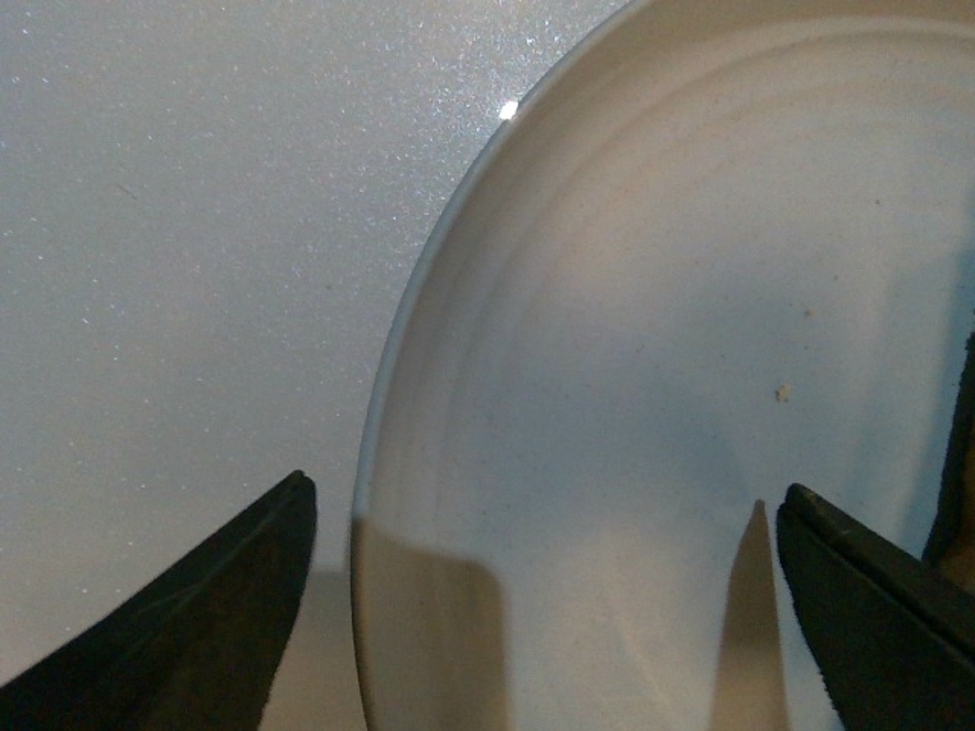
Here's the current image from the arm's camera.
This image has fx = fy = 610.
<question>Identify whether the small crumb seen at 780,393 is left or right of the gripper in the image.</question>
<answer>right</answer>
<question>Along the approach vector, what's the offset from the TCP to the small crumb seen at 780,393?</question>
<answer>about 1.4 cm</answer>
